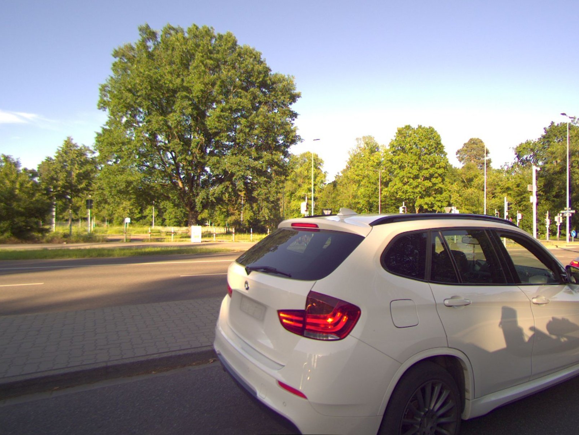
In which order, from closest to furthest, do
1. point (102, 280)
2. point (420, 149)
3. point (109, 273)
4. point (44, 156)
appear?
point (102, 280)
point (109, 273)
point (44, 156)
point (420, 149)

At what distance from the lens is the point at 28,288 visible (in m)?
7.33

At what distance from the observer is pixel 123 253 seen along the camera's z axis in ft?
51.0

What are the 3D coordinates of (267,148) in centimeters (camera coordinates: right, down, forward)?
(-222, -682, 3701)

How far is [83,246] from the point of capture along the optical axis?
16.9 metres

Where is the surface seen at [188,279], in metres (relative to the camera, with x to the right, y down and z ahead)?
(-2.38, 1.41, 8.51)

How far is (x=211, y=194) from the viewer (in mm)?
38588

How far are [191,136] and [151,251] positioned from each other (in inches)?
675

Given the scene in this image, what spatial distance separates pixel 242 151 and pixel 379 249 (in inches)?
1283

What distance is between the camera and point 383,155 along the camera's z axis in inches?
2805

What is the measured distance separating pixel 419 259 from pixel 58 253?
1584cm

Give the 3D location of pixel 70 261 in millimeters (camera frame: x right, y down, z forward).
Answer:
(-7270, 1395, 12128)

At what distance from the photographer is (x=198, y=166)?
122ft

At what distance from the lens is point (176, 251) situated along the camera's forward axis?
17.0m

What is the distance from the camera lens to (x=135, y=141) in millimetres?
29420

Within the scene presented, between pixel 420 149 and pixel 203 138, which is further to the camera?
pixel 420 149

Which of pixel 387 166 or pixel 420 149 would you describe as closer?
pixel 420 149

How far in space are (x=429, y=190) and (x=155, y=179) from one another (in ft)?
176

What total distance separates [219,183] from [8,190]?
1726 cm

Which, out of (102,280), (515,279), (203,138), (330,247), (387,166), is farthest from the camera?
(387,166)

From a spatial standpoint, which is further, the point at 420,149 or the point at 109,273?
the point at 420,149

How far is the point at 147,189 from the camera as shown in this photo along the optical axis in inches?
1358

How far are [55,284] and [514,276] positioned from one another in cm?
816
